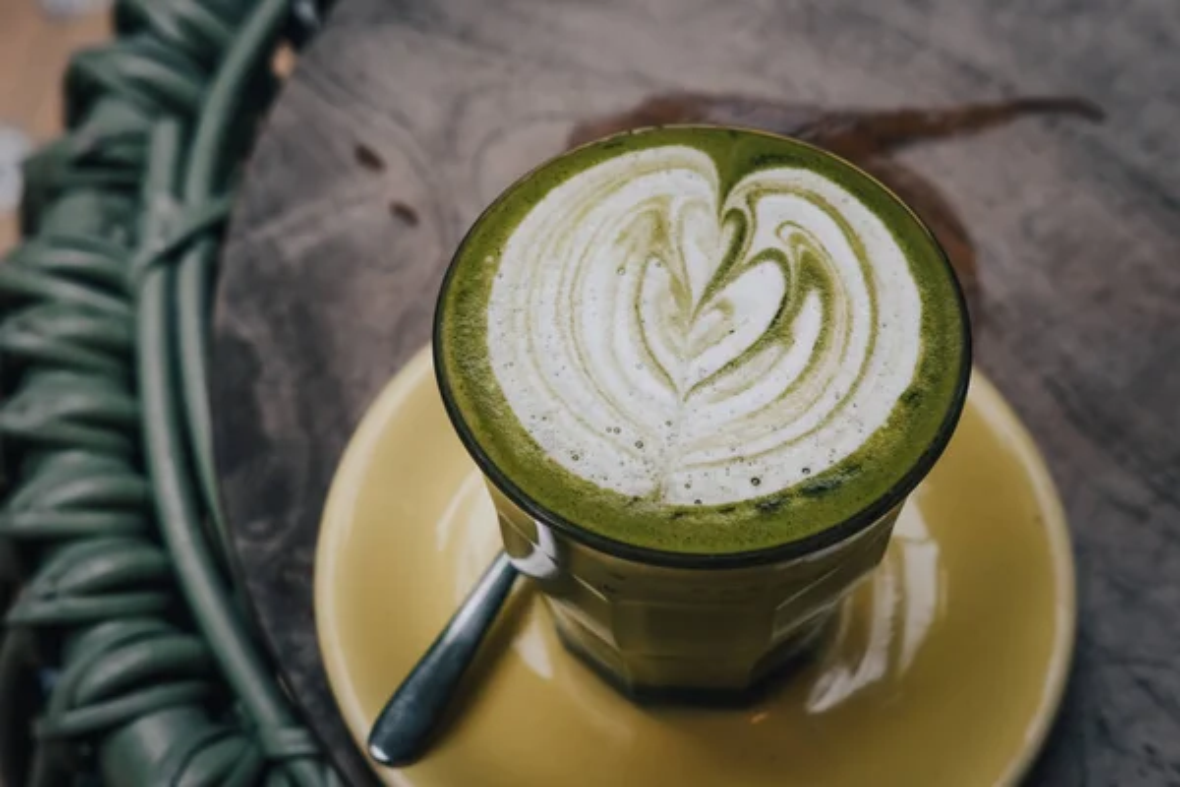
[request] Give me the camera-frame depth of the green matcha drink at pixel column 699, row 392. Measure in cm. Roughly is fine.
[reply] 32 cm
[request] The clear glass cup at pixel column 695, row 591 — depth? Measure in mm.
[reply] 324 mm
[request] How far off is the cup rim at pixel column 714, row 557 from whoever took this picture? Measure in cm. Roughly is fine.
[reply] 30 cm
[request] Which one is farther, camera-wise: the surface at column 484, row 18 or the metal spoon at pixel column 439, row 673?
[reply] the surface at column 484, row 18
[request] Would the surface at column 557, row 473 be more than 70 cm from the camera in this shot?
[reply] no
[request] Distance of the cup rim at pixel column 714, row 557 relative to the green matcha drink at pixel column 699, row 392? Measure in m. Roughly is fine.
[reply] 0.03 m
